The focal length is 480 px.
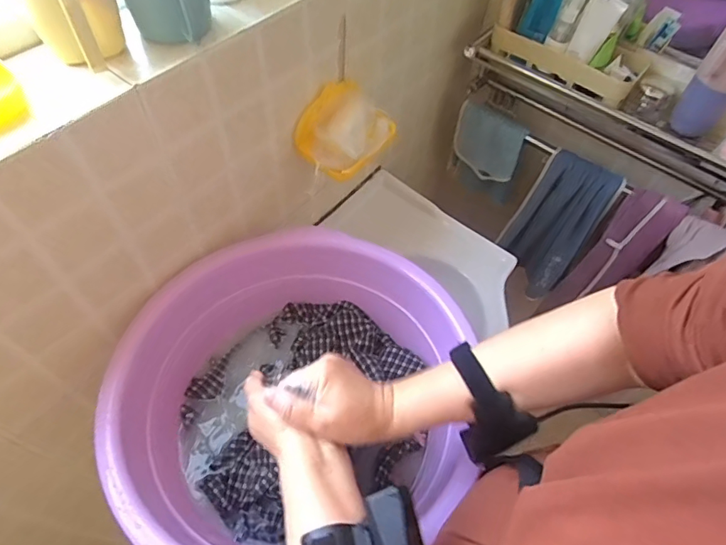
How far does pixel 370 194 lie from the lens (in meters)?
0.892

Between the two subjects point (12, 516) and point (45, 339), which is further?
point (12, 516)

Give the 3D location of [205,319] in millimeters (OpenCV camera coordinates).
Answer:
(-217, 65, 661)

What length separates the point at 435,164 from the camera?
110.9 centimetres

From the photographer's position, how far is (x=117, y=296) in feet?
1.809

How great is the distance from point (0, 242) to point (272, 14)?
34.4 centimetres

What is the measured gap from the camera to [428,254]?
85.1 centimetres

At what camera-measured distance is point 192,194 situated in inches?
22.50

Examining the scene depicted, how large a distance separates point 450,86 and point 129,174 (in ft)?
2.148

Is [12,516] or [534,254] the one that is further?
[534,254]

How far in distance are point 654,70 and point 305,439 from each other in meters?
0.800

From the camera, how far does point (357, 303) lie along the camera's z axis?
2.325ft

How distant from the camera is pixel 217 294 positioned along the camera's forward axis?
0.651 m

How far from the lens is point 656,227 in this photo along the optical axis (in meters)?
0.839

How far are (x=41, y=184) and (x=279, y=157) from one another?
0.324m

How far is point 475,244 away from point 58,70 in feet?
2.150

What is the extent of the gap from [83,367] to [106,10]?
0.395m

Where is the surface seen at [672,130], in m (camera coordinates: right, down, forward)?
(0.516, -0.237, 0.800)

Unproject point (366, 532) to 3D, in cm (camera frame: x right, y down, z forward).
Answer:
(0.3, 19.3, 35.6)

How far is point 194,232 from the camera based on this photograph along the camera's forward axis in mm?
609

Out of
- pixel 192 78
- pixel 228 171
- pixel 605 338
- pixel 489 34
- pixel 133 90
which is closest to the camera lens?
pixel 605 338

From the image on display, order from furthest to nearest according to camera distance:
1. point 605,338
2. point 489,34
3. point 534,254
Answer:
1. point 534,254
2. point 489,34
3. point 605,338

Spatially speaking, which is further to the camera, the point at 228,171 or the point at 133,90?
the point at 228,171
